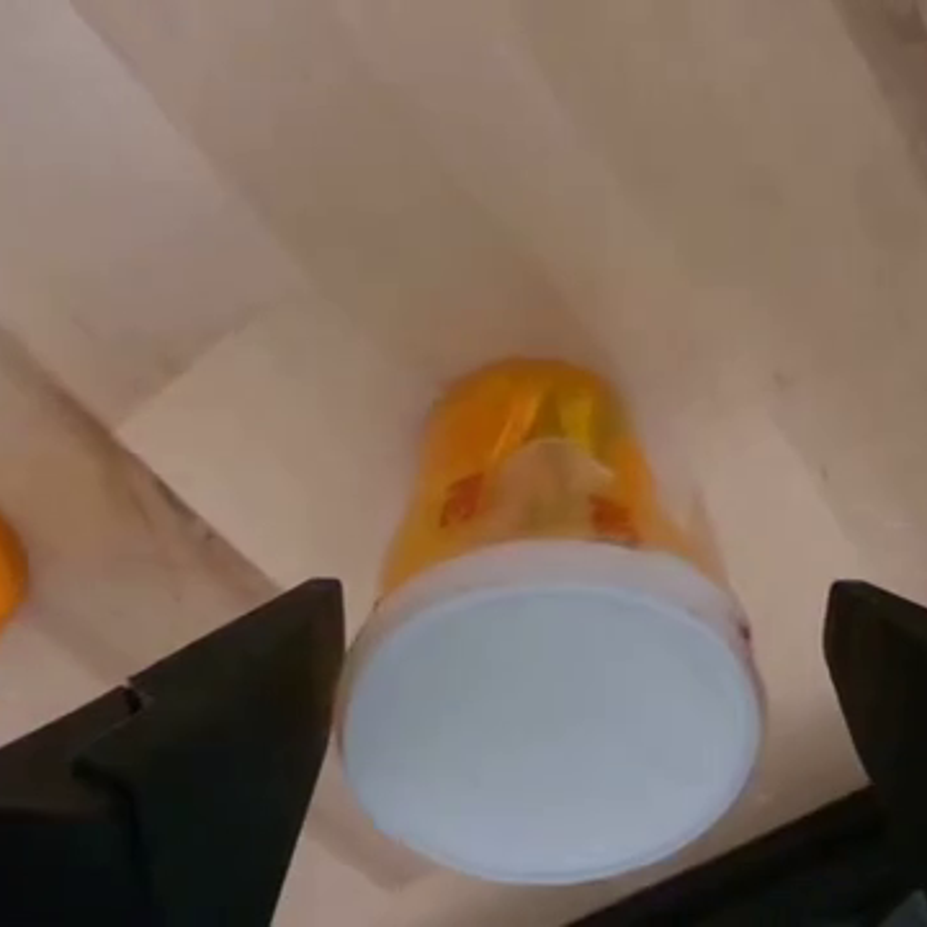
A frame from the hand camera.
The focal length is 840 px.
the white cap at <549, 683> from gripper fingertips = 23 mm
